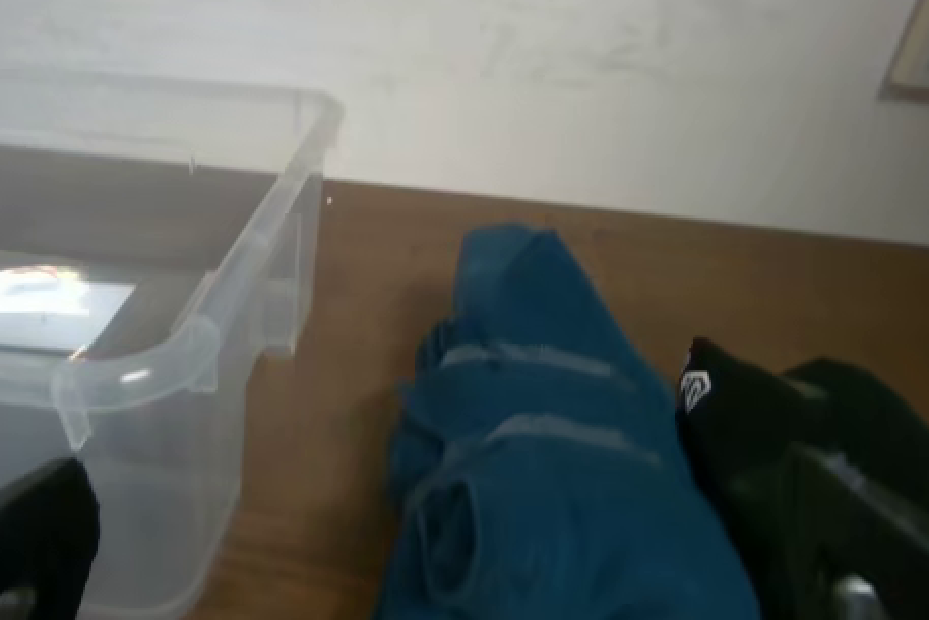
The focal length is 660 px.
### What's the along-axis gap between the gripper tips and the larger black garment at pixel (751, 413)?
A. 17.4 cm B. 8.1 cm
A

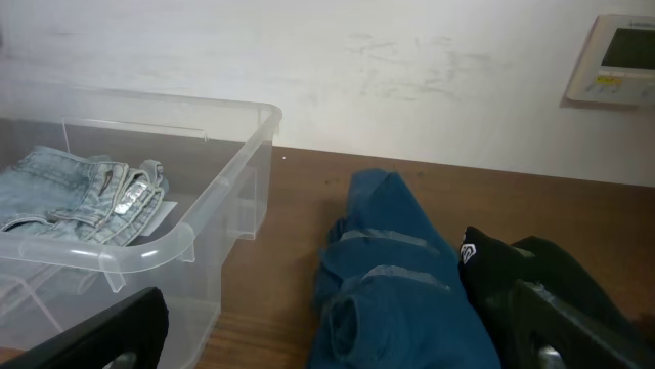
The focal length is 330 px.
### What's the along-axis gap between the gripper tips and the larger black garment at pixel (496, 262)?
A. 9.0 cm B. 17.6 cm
B

